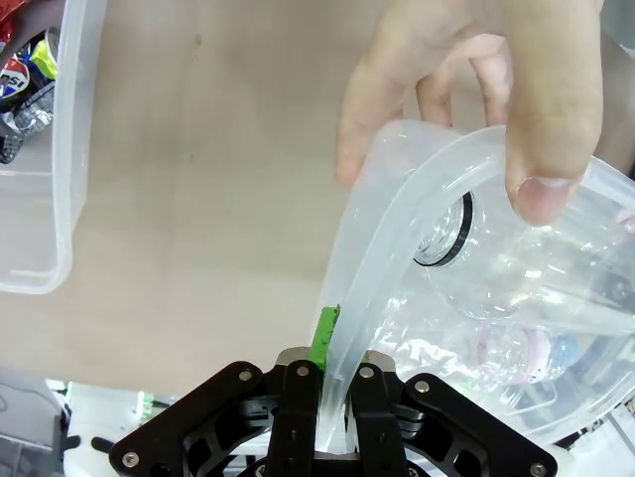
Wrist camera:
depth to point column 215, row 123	26.6 centimetres.
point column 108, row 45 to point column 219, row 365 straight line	36.4 centimetres.
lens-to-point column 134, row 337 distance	36.5 centimetres.
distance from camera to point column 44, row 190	25.6 centimetres.
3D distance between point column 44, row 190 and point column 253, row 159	19.8 centimetres.
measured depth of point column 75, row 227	28.3 centimetres.
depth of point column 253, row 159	28.9 centimetres.
